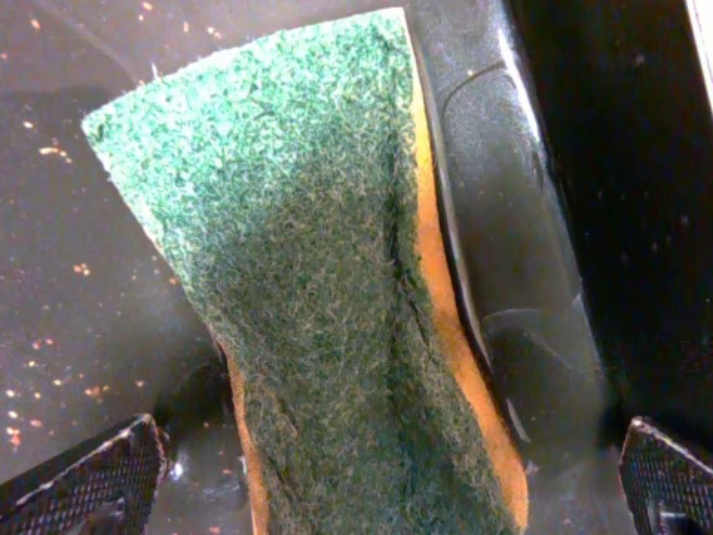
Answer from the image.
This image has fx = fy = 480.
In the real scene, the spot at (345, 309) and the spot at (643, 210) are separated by 5.3 centimetres, point to point.
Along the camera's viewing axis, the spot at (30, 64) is 9.9 centimetres out.
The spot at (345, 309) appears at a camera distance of 8.7 centimetres.
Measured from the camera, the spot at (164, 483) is 10.7 centimetres away.
